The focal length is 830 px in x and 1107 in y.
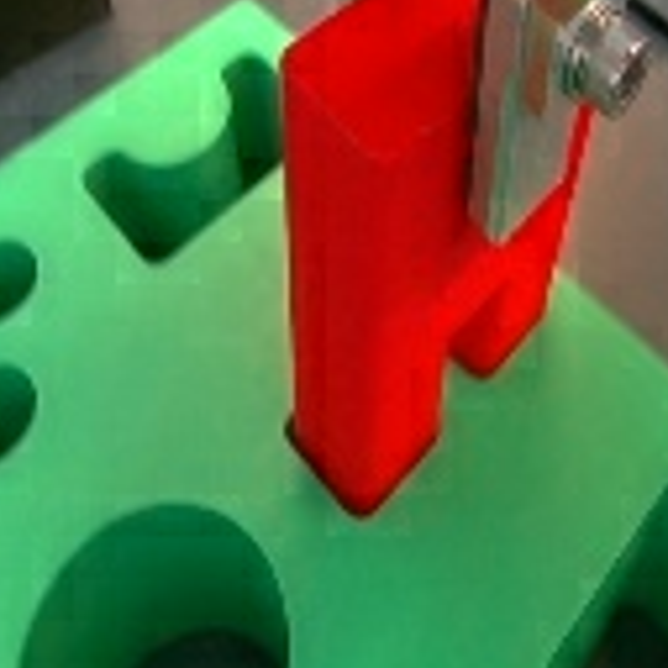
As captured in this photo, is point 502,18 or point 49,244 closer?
point 502,18

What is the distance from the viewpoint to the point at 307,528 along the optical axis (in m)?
0.178

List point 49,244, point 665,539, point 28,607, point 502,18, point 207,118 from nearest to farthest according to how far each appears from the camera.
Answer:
point 502,18 → point 28,607 → point 665,539 → point 49,244 → point 207,118

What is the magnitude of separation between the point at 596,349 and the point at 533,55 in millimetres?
98

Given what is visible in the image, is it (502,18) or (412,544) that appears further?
(412,544)

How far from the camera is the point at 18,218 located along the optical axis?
224 mm

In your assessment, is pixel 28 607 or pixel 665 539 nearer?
pixel 28 607

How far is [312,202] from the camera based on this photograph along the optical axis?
5.43 inches

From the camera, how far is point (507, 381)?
0.193 metres

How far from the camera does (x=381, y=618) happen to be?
0.549ft

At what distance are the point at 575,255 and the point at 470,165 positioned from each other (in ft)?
0.502

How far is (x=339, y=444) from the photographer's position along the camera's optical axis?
0.563ft

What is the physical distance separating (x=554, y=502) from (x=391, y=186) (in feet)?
0.263

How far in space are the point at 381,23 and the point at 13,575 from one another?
11.4 centimetres

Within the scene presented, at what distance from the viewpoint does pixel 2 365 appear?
0.663ft

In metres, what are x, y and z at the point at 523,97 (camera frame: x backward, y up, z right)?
(-0.116, 0.025, 0.027)

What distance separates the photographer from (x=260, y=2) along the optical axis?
352mm

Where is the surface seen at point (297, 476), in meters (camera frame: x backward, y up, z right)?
(-0.184, -0.023, -0.008)

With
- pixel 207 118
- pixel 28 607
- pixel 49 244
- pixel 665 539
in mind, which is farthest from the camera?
pixel 207 118

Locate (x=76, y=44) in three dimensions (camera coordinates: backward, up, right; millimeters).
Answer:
(-342, 89, -105)

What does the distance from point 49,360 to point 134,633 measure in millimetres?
53

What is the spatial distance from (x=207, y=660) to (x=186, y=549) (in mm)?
32

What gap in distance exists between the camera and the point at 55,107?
0.324 m
